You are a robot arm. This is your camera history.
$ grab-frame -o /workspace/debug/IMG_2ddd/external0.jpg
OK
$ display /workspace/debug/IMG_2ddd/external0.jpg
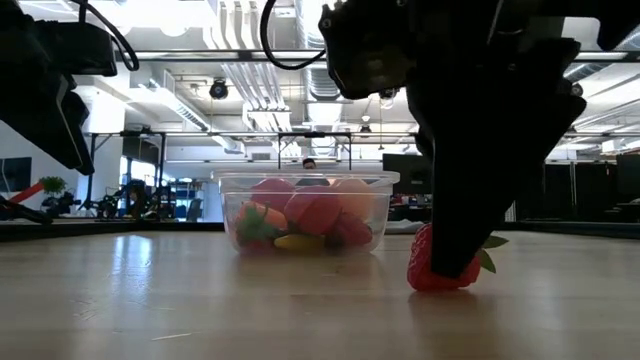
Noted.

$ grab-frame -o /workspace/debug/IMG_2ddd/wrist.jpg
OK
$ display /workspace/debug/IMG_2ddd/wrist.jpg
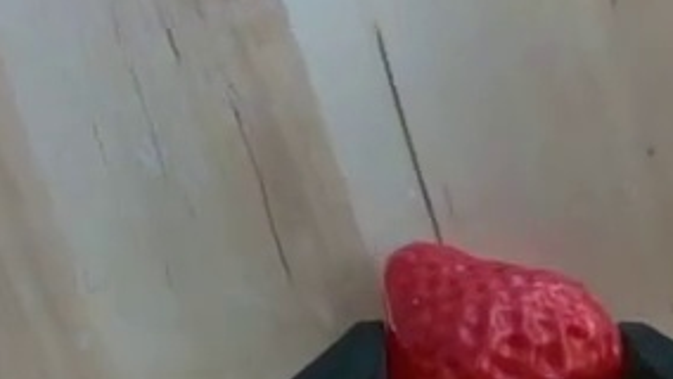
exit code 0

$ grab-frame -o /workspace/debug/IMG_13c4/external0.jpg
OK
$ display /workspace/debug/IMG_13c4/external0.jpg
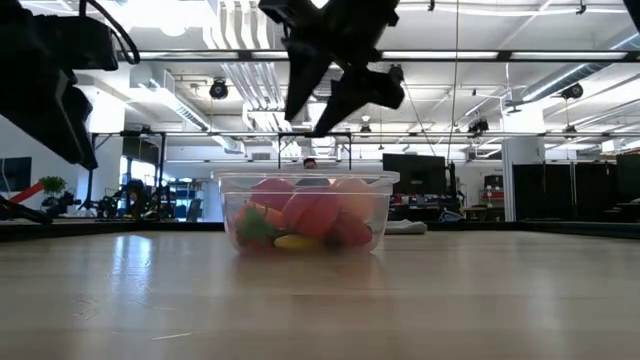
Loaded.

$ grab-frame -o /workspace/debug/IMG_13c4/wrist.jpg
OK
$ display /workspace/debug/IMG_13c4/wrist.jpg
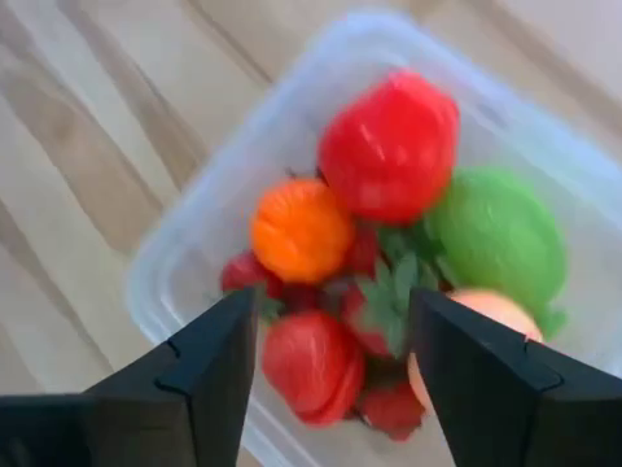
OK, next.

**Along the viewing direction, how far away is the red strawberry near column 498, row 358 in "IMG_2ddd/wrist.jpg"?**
roughly 87 mm

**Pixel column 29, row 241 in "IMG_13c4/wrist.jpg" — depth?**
roughly 270 mm

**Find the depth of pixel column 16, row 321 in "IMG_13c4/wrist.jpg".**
roughly 266 mm

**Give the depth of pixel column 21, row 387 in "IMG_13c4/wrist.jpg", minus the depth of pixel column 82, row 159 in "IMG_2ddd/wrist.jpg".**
135 mm

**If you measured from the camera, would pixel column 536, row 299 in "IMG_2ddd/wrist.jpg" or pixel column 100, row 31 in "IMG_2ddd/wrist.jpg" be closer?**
pixel column 536, row 299 in "IMG_2ddd/wrist.jpg"

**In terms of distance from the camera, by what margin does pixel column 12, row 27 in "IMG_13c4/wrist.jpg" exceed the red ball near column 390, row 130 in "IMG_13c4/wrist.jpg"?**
roughly 133 mm

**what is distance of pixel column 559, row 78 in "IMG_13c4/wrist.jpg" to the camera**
roughly 222 mm

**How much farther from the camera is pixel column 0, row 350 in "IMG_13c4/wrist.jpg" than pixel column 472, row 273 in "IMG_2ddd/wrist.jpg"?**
168 mm

